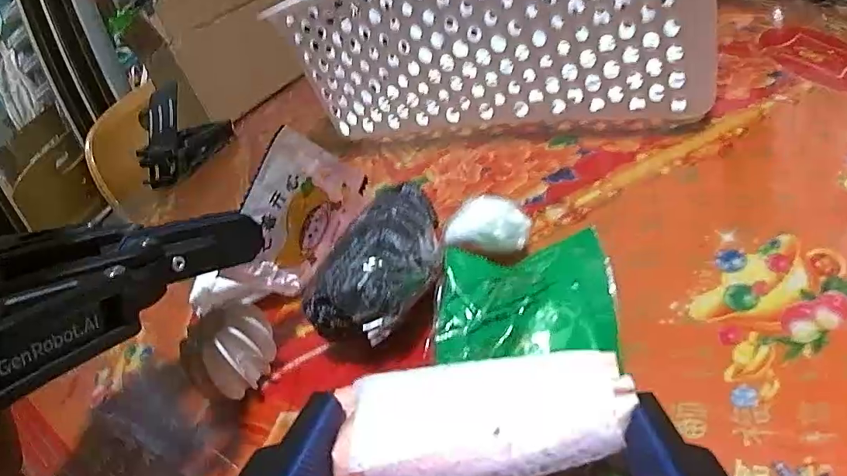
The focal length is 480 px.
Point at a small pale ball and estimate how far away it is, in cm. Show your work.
Location: (488, 225)
Endpoints: (451, 216), (529, 235)
Apparent span = sqrt((529 - 451)^2 + (235 - 216)^2) = 80 px
True span ≈ 3.3 cm
Distance from the camera = focal length * true span / apparent span = 480 * 3.3 / 80 = 19.8 cm
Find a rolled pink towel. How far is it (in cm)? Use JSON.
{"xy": [480, 423], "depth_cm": 10.7}
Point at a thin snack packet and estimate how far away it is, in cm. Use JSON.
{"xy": [302, 214], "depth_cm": 19.1}
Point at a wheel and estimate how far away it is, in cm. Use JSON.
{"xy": [232, 350], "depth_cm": 17.1}
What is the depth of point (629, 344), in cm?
16.0
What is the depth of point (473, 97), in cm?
27.6
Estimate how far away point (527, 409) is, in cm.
10.8
